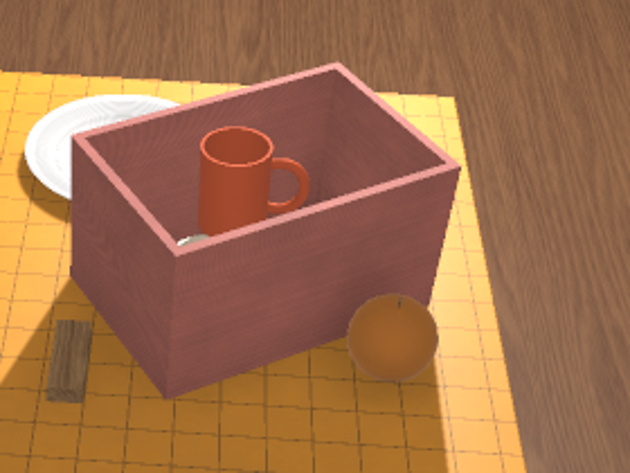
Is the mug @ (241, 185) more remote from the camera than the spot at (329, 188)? No
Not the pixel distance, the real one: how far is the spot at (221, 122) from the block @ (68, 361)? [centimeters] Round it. ~29 cm
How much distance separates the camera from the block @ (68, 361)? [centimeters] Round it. ~128 cm
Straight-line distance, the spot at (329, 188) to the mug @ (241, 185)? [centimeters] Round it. ~23 cm
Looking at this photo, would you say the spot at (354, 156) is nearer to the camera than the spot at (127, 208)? No
